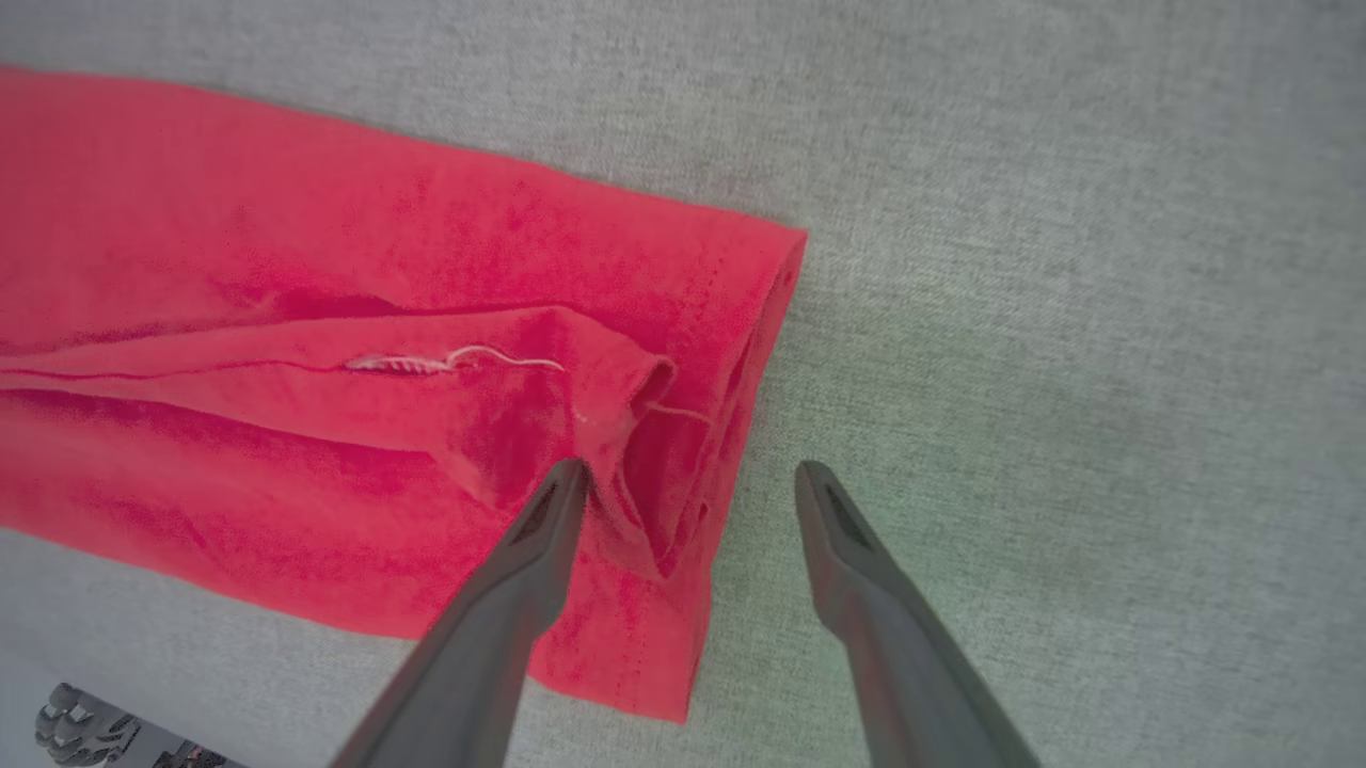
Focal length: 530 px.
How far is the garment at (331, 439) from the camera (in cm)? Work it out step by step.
True size ≈ 12.8 cm
Edge pixels: (288, 613), (407, 139)
Size in the image = sqrt((407 - 288)^2 + (613 - 139)^2) = 489 px
Distance = focal length * true size / size in the image = 530 * 12.8 / 489 = 13.9 cm
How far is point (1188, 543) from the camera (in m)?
0.113
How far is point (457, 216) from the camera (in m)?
0.119
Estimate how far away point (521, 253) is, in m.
0.116
